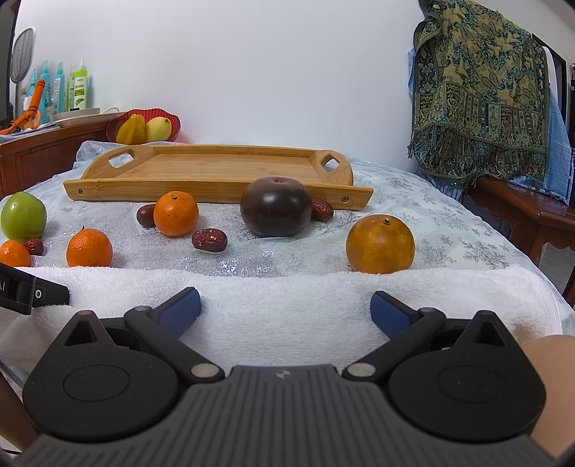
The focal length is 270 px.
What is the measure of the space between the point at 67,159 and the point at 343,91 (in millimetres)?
784

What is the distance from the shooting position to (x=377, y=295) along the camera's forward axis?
13.0 cm

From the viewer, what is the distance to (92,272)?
0.146 metres

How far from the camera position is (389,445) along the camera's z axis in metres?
0.033

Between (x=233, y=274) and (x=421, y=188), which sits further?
(x=421, y=188)

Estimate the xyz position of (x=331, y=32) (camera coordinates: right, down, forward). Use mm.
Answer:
(138, -594, 636)

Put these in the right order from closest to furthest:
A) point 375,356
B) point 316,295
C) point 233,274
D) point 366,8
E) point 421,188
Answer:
point 375,356 < point 316,295 < point 233,274 < point 421,188 < point 366,8

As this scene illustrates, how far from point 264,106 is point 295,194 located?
63.0cm

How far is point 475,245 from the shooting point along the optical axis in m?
0.257

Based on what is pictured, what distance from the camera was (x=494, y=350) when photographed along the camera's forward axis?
0.170 feet

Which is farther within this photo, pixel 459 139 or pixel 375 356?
pixel 459 139

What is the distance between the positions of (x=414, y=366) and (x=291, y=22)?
0.873 metres

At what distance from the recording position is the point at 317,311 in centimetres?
14.2

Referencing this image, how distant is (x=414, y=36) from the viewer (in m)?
0.601

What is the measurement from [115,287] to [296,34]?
0.813m

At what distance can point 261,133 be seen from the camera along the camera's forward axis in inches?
30.80

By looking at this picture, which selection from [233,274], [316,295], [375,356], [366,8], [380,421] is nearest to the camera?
[380,421]

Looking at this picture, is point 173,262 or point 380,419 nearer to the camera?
point 380,419

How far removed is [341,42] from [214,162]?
0.582 m

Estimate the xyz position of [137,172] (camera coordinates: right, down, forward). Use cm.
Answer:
(-22.5, -8.8, 35.7)

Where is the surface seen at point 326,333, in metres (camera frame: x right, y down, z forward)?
(0.021, 0.054, 0.131)

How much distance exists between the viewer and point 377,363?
59 mm

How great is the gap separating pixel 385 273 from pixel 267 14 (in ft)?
2.704
